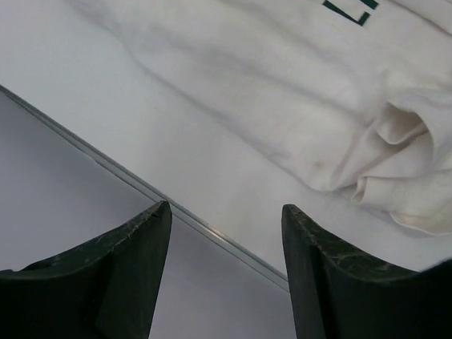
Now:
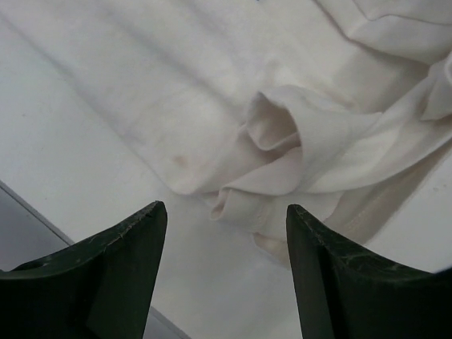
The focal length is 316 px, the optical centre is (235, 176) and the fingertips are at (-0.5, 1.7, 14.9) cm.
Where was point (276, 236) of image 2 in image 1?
[412, 212]
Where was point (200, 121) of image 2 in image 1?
[330, 131]
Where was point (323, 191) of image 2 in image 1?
out of view
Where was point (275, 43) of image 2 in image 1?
[384, 56]
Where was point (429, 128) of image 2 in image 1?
out of view
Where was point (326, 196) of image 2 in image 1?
out of view
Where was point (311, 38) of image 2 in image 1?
[415, 44]
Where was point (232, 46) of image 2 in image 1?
[349, 67]
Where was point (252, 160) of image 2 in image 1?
[380, 153]
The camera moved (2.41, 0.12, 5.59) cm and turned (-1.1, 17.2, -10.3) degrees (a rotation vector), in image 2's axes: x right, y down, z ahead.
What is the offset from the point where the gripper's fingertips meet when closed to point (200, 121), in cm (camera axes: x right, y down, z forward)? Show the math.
Match in image 1: (330, 131)
Lens distortion: small
Without the rotation = (330, 131) rotated by (1.1, -17.2, 10.3) degrees = (240, 136)
Disparity in x = 240 - 200 = 40 px
Pixels from centre = 240 - 235 = 5 px
Depth = (focal length · move right - pixels from centre · move ahead) / disparity = (316 · 2.41 - 5 · 5.59) / 40 = (761.56 - 27.95) / 40 = 733.61 / 40 = 18.3 cm
Right of the camera = (x - centre x) · depth / focal length = (200 - 235) · 18.3 / 316 = -2.0 cm
Down from the camera = (y - centre y) · depth / focal length = (121 - 176) · 18.3 / 316 = -3.2 cm
From the fingertips = (right, down, depth) - fingertips = (-2.0, -3.2, 18.3) - (-0.5, 1.7, 14.9) = (-1.5, -4.9, 3.4) cm
Between the fingers? no
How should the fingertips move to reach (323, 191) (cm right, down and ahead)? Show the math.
Match in image 1: out of view, so can't triangulate
Depth ≈ 14.7 cm
Right of the camera = (x - centre x) · depth / focal length = (323 - 235) · 14.7 / 316 = 4.1 cm
Down from the camera = (y - centre y) · depth / focal length = (191 - 176) · 14.7 / 316 = 0.7 cm
From the fingertips = (right, down, depth) - fingertips = (4.1, 0.7, 14.7) - (-0.5, 1.7, 14.9) = (4.6, -1.0, -0.2) cm
Between the fingers? maybe
